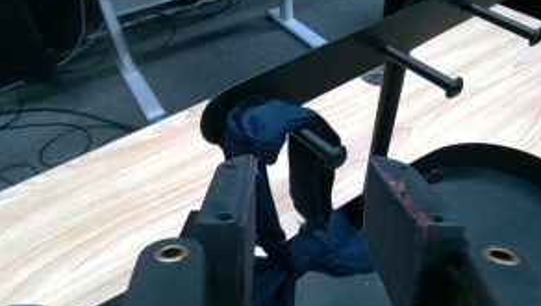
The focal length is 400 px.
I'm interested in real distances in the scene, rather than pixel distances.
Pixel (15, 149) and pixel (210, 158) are 1294 mm apart.
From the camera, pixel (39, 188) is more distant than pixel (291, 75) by 234 mm.
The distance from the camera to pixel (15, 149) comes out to 1397 mm.
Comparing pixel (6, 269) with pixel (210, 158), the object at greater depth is pixel (210, 158).
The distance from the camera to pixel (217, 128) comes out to 143 mm.
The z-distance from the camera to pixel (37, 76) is 1472 mm.
